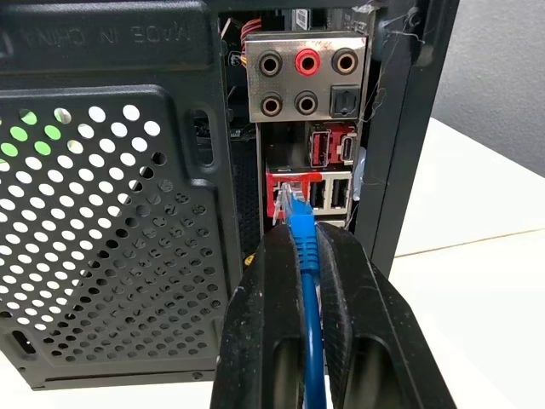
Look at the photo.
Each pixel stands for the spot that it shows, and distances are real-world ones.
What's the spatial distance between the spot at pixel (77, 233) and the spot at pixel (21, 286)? ~4.3 cm
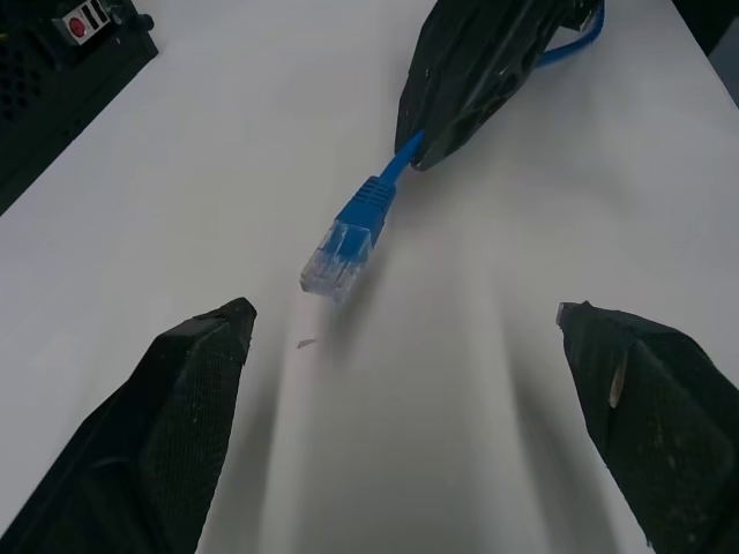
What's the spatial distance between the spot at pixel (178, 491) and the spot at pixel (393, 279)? ~11.1 cm
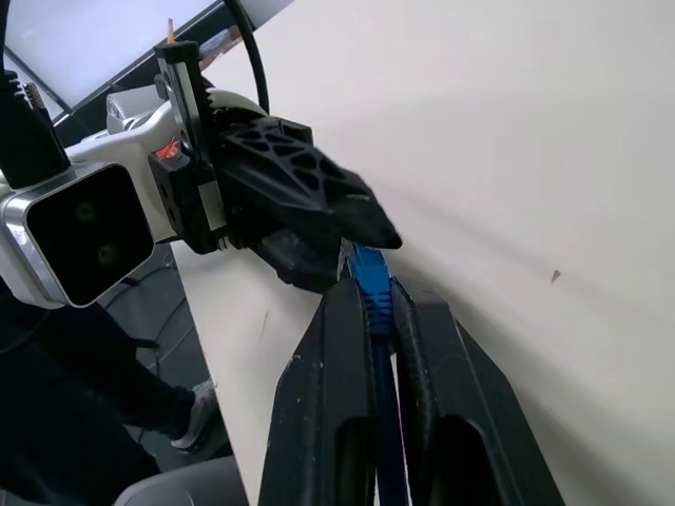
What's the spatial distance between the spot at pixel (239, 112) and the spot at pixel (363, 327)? ~12.5 cm
